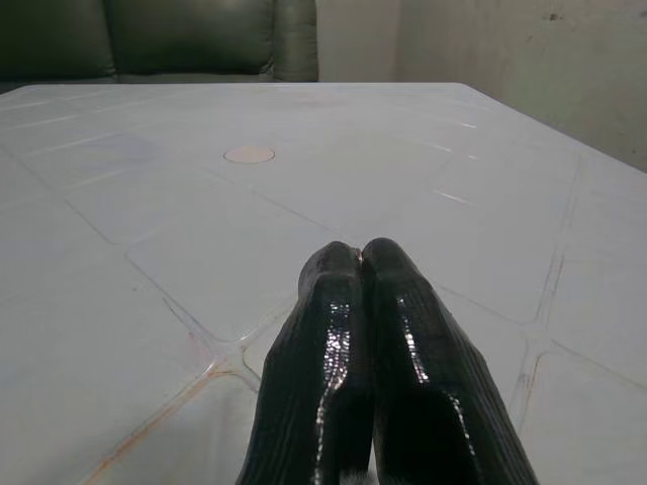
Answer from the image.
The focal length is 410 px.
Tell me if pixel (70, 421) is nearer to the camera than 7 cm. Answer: No.
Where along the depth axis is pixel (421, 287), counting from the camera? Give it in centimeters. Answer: 7.3 cm.
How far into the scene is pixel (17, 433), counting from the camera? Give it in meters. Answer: 0.140 m.
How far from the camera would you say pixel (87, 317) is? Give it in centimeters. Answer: 18.8 cm.
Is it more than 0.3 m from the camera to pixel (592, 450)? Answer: No.
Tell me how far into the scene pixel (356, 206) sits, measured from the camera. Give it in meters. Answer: 0.299 m.
